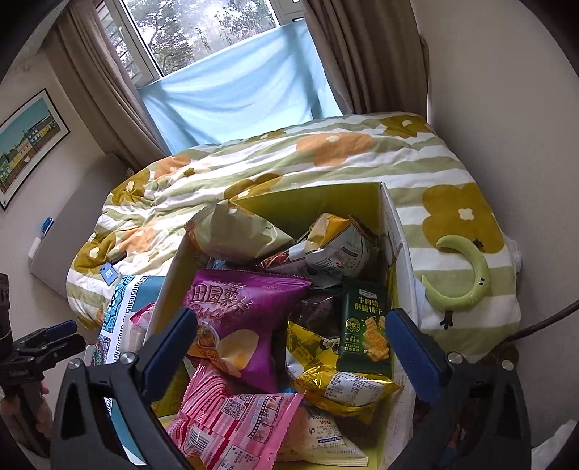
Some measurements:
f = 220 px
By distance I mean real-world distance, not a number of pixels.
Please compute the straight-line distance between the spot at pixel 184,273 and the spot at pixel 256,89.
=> 124.4 centimetres.
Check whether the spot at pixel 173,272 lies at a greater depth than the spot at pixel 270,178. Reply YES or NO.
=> NO.
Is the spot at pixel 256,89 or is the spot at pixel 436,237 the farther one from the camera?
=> The spot at pixel 256,89.
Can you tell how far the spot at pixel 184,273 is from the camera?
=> 23.0 centimetres.
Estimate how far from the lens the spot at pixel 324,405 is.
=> 13.4 centimetres.
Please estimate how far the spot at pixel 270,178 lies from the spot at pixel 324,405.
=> 74.9 centimetres.
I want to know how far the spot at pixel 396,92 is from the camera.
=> 84.2 centimetres.
